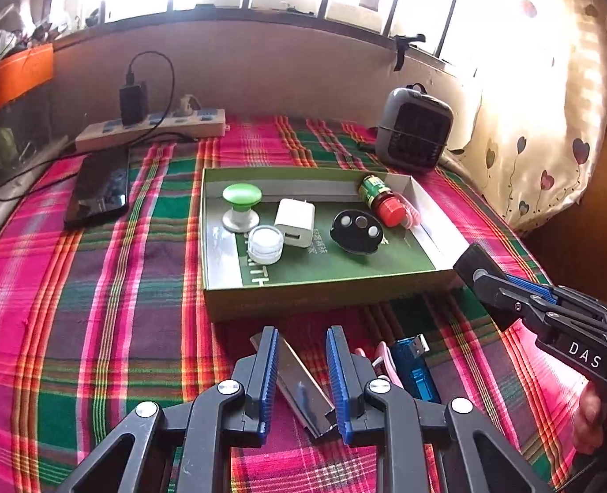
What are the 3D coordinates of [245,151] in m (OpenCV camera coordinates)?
(-0.080, -0.133, 0.356)

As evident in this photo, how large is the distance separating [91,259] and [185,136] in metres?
0.253

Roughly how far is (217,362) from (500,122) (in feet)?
2.341

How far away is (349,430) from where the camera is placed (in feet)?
0.208

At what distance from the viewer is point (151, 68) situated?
356 millimetres

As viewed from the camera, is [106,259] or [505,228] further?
[505,228]

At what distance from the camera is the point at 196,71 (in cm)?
39.2

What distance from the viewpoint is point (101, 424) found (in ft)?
0.327

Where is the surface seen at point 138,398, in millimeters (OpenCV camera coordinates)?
(-98, 88, 120)

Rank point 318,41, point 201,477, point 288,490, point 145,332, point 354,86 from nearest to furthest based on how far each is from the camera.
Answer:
1. point 201,477
2. point 288,490
3. point 145,332
4. point 318,41
5. point 354,86

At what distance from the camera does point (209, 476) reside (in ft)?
0.133

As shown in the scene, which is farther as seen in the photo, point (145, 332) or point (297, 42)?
point (297, 42)

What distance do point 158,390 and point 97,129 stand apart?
16.81 inches

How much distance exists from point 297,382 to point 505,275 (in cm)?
16.1

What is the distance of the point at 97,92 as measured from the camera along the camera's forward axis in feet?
1.119

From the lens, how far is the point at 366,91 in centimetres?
49.5

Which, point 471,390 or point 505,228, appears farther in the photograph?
point 505,228

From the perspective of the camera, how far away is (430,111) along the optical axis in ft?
1.147

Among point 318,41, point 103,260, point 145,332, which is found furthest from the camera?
point 318,41

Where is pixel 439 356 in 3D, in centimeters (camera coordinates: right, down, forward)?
(10.7, 8.4, 18.1)

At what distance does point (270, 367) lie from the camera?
0.291ft

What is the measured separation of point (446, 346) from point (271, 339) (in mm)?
161

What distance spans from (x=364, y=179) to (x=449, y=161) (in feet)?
1.090
